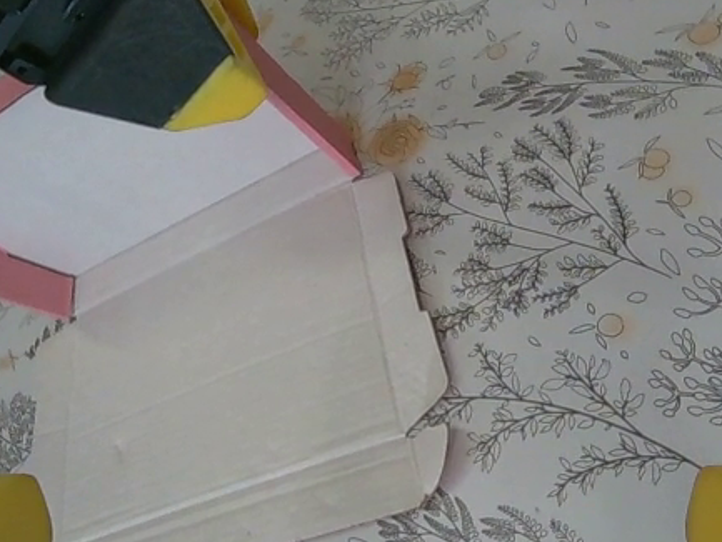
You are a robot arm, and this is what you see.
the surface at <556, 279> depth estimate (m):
0.251
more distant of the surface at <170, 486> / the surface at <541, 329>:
surface at <170, 486>
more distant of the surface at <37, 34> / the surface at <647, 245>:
surface at <647, 245>
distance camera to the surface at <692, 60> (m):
0.259
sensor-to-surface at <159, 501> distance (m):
0.300
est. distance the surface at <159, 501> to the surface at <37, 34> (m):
0.208
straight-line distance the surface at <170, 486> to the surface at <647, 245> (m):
0.229
